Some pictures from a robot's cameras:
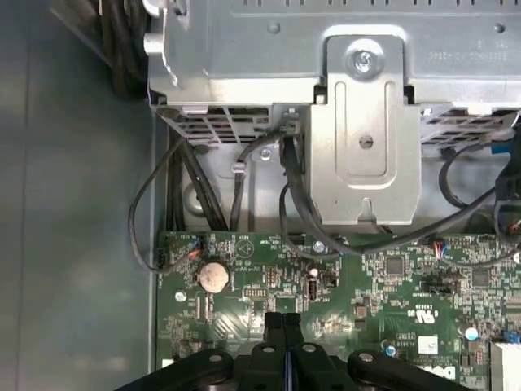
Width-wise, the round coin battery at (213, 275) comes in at 2 cm.
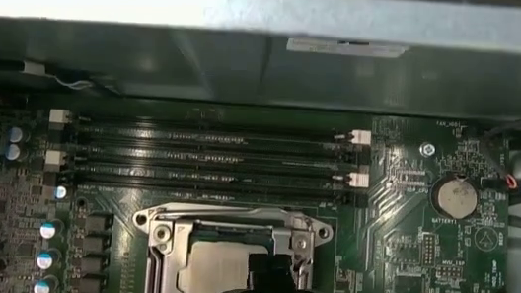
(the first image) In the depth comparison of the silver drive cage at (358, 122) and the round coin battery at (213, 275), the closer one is the silver drive cage.
